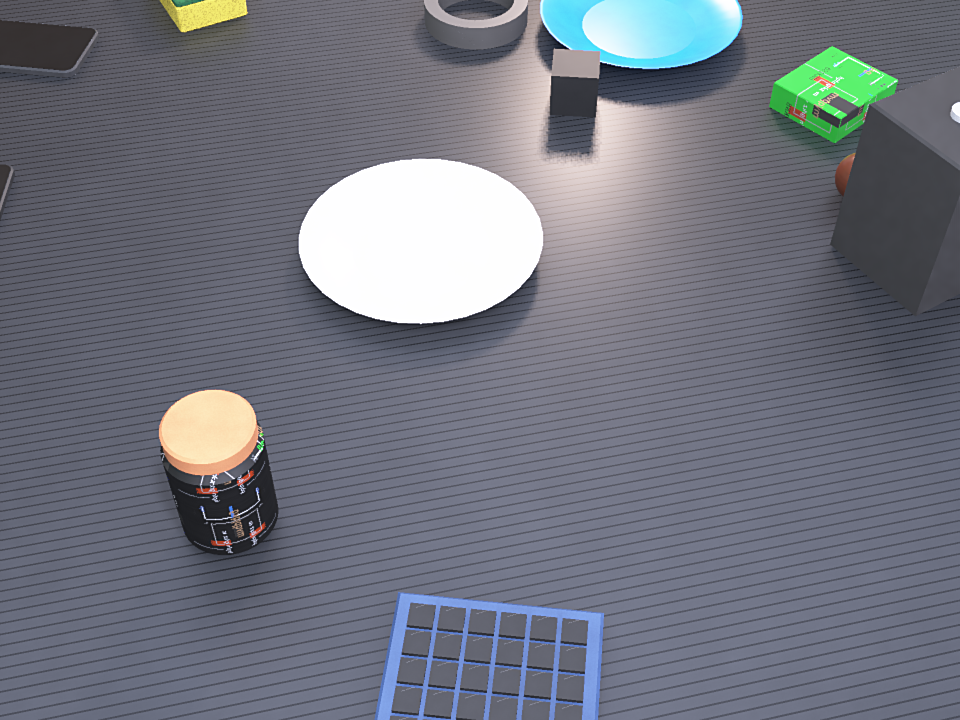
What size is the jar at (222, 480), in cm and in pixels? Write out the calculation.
Physical size: about 11.0 cm
Endpoints: (196, 393), (244, 550)
Size in pixels = sqrt((244 - 196)^2 + (550 - 393)^2) = 164 px
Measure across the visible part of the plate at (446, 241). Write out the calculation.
Physical size: about 19.5 cm
Endpoints: (299, 241), (541, 241)
Size in pixels = 541 - 299 = 242 px
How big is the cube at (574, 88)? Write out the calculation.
Physical size: about 5.8 cm
Endpoints: (573, 115), (576, 50)
Size in pixels = sqrt((576 - 573)^2 + (115 - 50)^2) = 65 px
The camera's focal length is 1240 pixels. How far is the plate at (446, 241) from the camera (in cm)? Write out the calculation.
Depth = focal length * physical size / size in pixels = 1240 * 19.5 / 242 = 99.9 cm
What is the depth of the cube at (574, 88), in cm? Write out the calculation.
Depth = focal length * physical size / size in pixels = 1240 * 5.8 / 65 = 110.6 cm
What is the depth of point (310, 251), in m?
0.99
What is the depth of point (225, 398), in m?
0.78
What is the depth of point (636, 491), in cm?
85.2
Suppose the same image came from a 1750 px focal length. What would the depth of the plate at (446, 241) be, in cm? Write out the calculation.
Depth = focal length * physical size / size in pixels = 1750 * 19.5 / 242 = 141.0 cm
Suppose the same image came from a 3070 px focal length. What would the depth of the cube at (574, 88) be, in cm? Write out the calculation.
Depth = focal length * physical size / size in pixels = 3070 * 5.8 / 65 = 273.9 cm
